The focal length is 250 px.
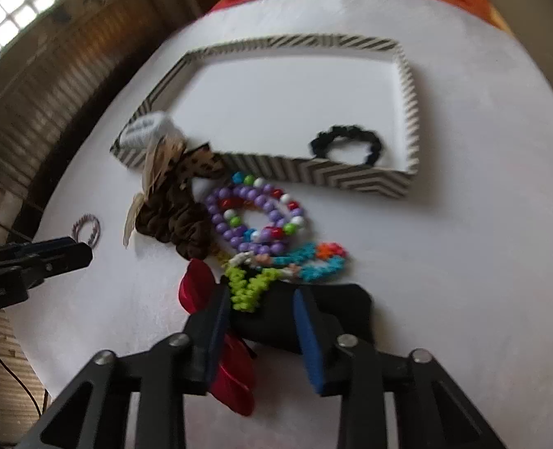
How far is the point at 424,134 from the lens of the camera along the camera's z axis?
21.0 centimetres

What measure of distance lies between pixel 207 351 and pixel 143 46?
0.768 metres

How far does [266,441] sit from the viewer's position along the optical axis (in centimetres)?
13.3

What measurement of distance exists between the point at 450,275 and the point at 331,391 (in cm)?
14.9

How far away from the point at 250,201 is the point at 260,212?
12 millimetres

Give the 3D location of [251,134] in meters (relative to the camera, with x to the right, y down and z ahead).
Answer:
(-0.025, -0.096, 0.254)

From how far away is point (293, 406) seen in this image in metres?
0.143

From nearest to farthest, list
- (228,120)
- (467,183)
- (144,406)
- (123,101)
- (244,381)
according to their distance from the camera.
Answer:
1. (144,406)
2. (244,381)
3. (467,183)
4. (228,120)
5. (123,101)

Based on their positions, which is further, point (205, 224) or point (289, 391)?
point (205, 224)

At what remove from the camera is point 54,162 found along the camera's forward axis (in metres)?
0.390

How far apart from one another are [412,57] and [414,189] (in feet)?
0.753

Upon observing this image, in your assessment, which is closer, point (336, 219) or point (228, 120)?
point (336, 219)

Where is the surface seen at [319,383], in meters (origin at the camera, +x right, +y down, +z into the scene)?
(0.014, 0.049, 0.065)

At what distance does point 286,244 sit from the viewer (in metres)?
0.188

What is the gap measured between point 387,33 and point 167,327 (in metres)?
0.460

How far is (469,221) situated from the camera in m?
0.168

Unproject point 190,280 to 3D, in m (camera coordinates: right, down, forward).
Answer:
(-0.056, 0.037, 0.155)

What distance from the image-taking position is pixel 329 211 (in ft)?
0.653

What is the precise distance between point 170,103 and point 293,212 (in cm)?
27.6

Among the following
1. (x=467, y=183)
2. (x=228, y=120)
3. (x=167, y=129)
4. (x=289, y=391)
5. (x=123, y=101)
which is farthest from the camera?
(x=123, y=101)

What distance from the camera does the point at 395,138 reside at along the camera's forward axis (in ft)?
0.699

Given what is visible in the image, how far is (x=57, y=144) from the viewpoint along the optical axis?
383mm

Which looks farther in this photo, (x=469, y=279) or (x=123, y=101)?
(x=123, y=101)
